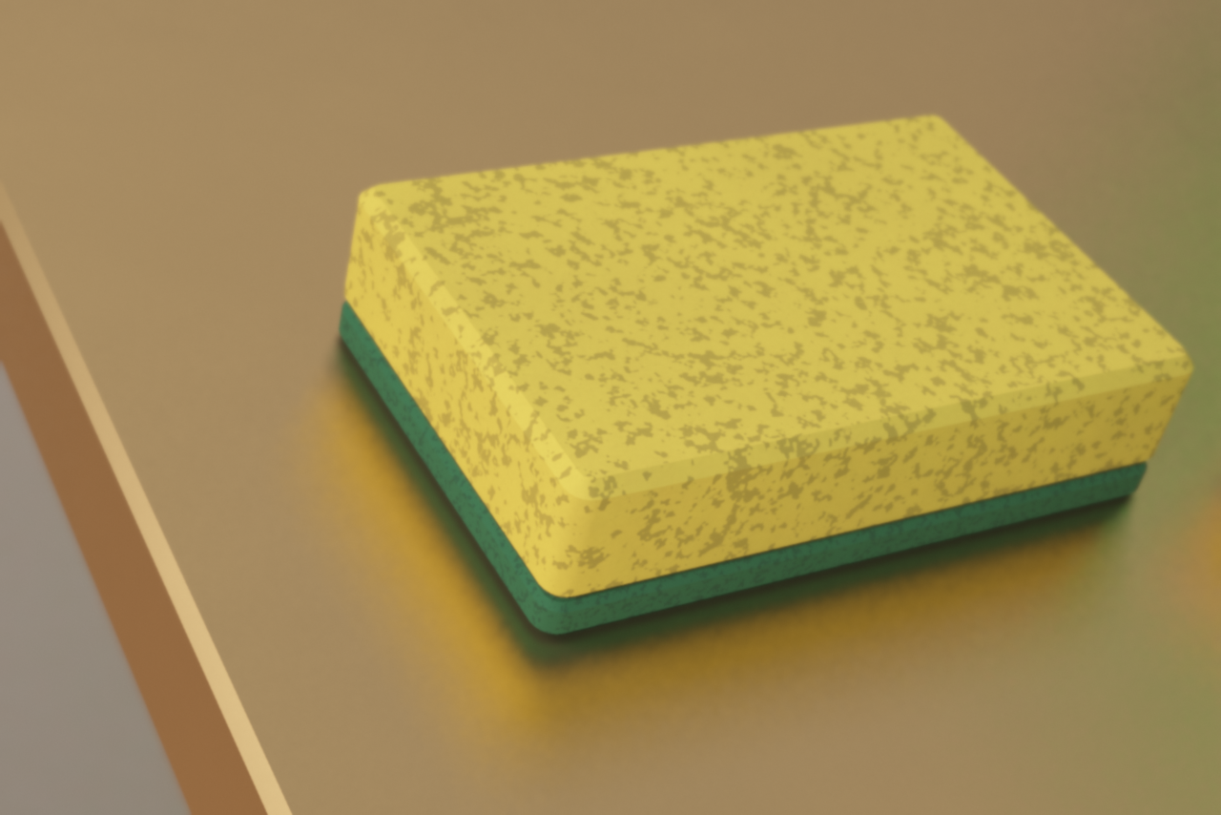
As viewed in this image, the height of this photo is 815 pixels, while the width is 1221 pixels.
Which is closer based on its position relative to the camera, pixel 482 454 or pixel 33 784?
pixel 482 454

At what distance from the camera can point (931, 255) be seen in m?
0.338

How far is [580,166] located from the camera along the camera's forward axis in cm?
33.8

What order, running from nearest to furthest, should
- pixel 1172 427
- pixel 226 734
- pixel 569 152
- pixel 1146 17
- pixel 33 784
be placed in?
pixel 226 734
pixel 1172 427
pixel 569 152
pixel 1146 17
pixel 33 784

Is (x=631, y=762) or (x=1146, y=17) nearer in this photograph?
(x=631, y=762)

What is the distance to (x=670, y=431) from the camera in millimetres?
291

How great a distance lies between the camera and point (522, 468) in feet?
0.952

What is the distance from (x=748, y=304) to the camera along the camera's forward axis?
318 mm

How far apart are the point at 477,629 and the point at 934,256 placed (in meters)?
0.097

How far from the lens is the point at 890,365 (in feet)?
1.028

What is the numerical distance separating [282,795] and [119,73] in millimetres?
164

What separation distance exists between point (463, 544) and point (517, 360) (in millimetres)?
29

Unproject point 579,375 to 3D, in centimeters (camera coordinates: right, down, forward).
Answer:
(-0.4, -0.4, 29.7)

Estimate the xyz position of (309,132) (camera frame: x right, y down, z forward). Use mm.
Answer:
(-52, -48, 380)

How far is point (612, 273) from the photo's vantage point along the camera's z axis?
0.317 m

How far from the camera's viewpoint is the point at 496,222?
1.054 ft

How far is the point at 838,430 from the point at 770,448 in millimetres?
11
